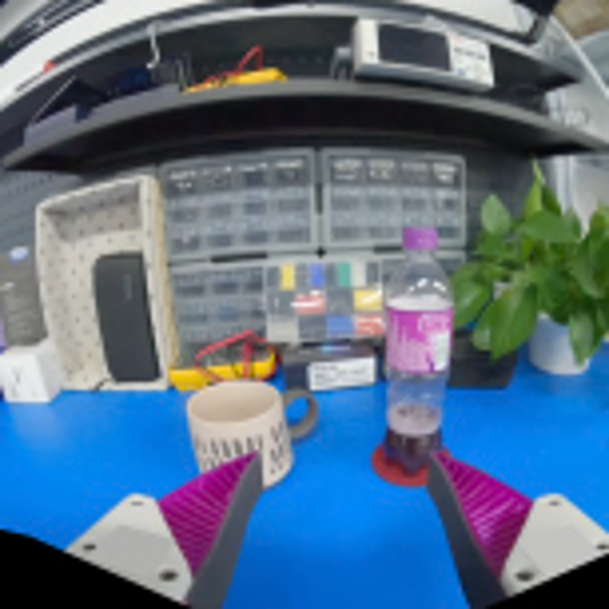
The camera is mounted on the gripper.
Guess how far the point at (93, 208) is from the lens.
541 mm

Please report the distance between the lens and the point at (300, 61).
660 mm

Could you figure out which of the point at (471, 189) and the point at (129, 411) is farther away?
The point at (471, 189)

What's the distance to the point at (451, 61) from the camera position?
375 mm

